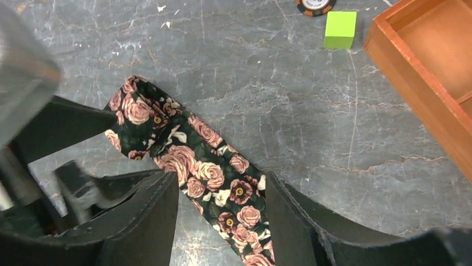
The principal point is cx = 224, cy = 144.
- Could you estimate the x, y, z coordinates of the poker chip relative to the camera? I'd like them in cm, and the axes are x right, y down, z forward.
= (9.2, -14.5, 29.2)
